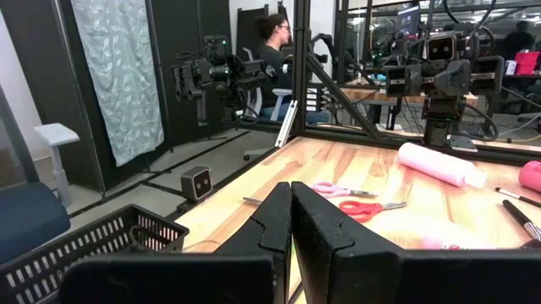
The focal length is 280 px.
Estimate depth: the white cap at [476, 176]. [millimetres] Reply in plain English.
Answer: About 483 mm from the camera.
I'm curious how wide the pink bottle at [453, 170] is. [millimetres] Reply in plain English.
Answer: It's about 47 mm across.
